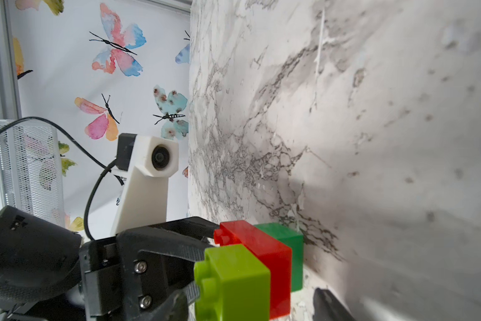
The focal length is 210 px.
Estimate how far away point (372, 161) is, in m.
0.083
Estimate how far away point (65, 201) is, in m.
0.616
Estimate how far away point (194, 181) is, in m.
0.507
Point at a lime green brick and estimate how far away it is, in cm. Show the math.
Pixel: (232, 276)
Endpoints: (194, 307), (269, 305)
Size in the image = sqrt((269 - 194)^2 + (307 - 305)^2) = 75 px
Physical size: about 3.0 cm
Depth = focal length * physical size / size in the image = 210 * 3.0 / 75 = 8.4 cm
